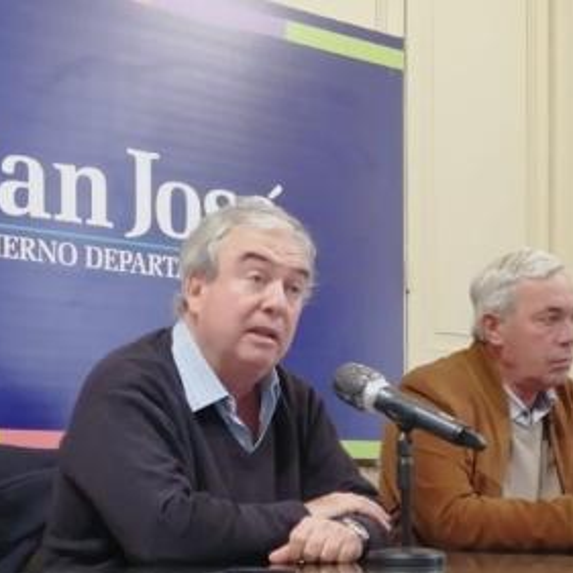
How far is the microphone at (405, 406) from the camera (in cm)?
201.2
